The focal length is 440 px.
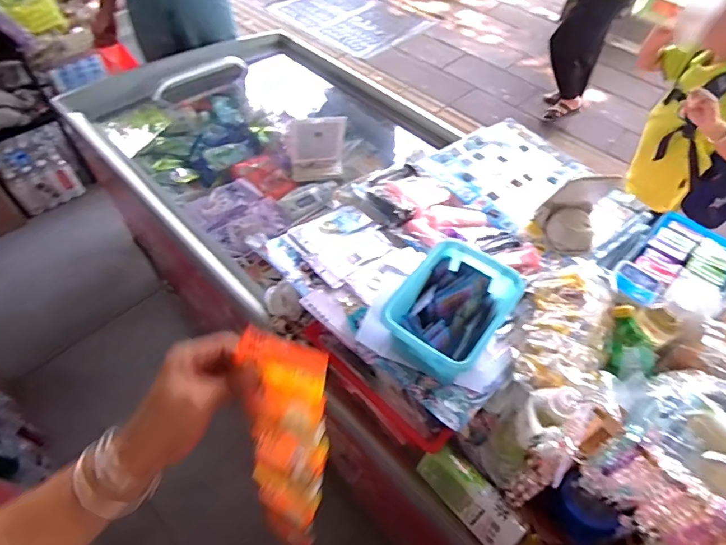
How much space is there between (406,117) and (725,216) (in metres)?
1.056

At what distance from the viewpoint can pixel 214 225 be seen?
1146 millimetres

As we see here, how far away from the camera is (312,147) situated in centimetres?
103.6

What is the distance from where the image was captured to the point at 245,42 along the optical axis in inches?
56.02

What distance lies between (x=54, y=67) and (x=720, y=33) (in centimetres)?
221.9

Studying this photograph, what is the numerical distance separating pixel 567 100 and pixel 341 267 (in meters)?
2.255

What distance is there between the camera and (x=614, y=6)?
203.9cm

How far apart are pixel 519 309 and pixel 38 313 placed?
1.834 meters

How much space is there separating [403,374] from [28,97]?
198.8cm

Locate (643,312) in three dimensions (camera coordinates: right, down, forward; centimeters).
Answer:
(44.8, 6.4, 70.3)

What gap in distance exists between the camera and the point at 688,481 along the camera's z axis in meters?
0.381

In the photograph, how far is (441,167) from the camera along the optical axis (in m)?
0.988

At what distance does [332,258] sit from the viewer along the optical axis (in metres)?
0.800

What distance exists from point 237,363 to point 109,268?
68.65 inches

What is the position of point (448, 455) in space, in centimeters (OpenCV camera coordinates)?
(12.3, 26.2, 63.6)

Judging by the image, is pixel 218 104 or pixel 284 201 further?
pixel 218 104

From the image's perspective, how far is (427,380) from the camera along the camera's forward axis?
25.87 inches

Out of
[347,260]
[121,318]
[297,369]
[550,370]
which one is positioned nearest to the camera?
[297,369]

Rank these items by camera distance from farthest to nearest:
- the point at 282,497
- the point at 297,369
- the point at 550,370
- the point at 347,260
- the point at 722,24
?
the point at 722,24, the point at 347,260, the point at 550,370, the point at 282,497, the point at 297,369

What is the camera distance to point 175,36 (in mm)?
1386

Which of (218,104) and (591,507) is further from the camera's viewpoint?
(218,104)

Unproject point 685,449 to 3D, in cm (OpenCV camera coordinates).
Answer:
(38.1, 20.9, 51.9)

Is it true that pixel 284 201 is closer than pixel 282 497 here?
No
